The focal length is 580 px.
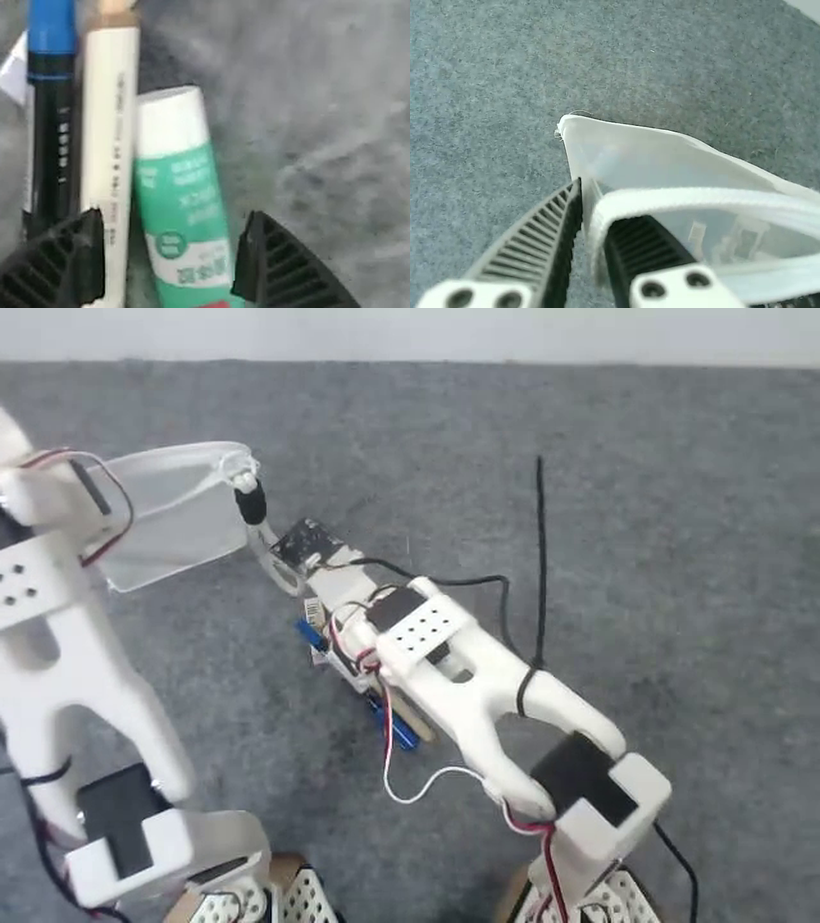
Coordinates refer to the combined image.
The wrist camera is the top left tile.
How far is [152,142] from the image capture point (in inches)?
5.14

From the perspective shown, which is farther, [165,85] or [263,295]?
[165,85]

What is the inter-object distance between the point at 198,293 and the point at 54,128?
5.1 centimetres

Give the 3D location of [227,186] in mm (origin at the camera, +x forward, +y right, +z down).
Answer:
(149, 6, 8)

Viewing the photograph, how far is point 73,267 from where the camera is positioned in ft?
0.379

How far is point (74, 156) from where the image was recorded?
13.3 centimetres

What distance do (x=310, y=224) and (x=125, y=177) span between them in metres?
0.051

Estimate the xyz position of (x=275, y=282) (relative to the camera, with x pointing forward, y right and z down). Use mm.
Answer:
(109, 13, 23)

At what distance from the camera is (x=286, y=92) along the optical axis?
0.147 metres

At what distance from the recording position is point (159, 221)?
135 millimetres

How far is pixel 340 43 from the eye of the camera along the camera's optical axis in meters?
0.147

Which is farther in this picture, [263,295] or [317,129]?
[317,129]

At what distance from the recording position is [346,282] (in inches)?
6.15

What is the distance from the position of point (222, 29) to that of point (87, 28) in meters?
0.034

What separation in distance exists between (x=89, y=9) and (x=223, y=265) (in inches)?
2.67

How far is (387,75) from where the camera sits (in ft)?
0.491

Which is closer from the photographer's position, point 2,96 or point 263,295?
point 263,295
